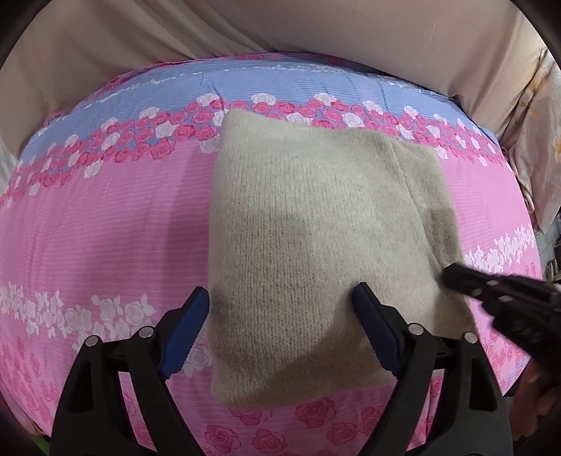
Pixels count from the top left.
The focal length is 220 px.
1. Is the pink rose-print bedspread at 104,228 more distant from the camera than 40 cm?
Nope
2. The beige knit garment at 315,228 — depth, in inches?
Approx. 5.0 in
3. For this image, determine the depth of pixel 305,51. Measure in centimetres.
Approx. 39.0 cm
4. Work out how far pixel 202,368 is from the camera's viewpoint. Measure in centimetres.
Approx. 14.3 cm
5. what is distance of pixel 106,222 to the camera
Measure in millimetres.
Approx. 183 mm
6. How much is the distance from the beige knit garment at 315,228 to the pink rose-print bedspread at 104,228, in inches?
Approx. 8.8 in
